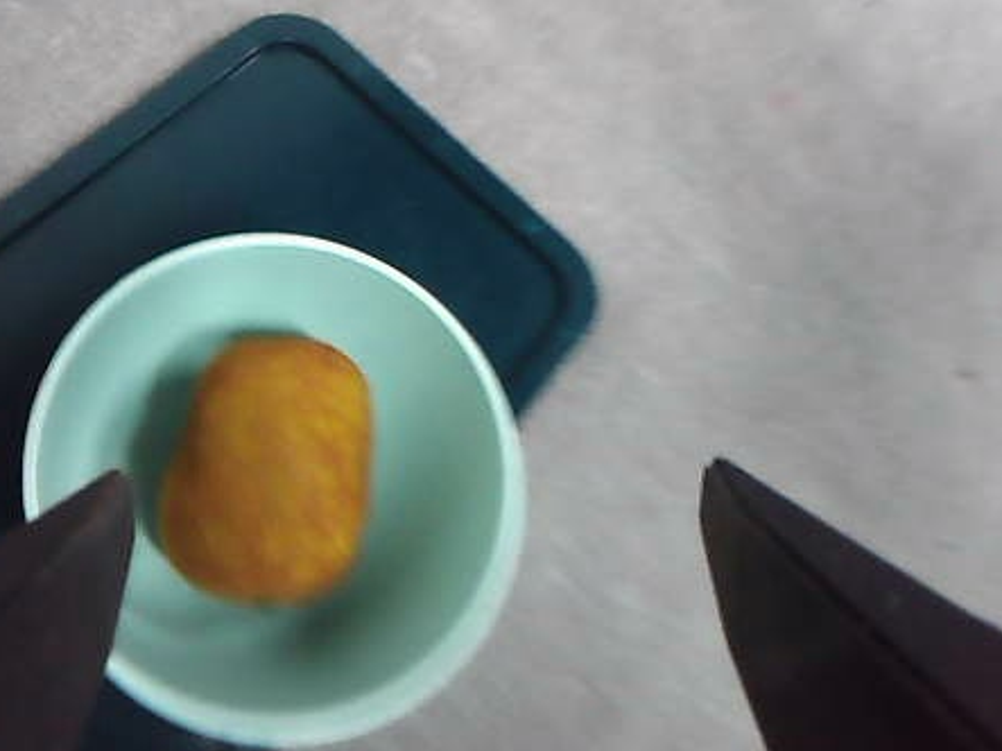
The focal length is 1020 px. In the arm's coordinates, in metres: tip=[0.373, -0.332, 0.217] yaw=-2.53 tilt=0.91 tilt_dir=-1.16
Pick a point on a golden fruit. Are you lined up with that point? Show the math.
Golden fruit: at (268, 469)
Spot straight below the gripper: (254, 697)
Offset right in the image ≈ -0.006 m
Offset up in the image ≈ 0.047 m
Image right, in the arm's axes = (cos(yaw), sin(yaw)) = (cos(-2.53), sin(-2.53)) = (-0.819, -0.574)
Image up, in the arm's axes = (-sin(yaw), cos(yaw)) = (0.574, -0.819)
Move = offset right × image right + offset up × image up = -0.006 × (-0.819, -0.574) + 0.047 × (0.574, -0.819) = (0.032, -0.035) m
Goal = tip + move = (0.373, -0.332) + (0.032, -0.035) = (0.405, -0.367) m
Length of the move = √(0.032² + (-0.035)²) = 0.047 m
Lined up (within 0.02 m)? 0.047 ≥ 0.02, so no
